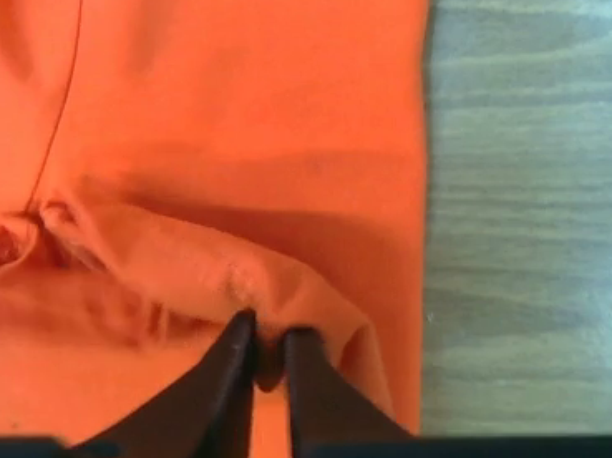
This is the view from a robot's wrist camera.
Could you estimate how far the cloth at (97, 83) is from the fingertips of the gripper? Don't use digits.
Eight centimetres.
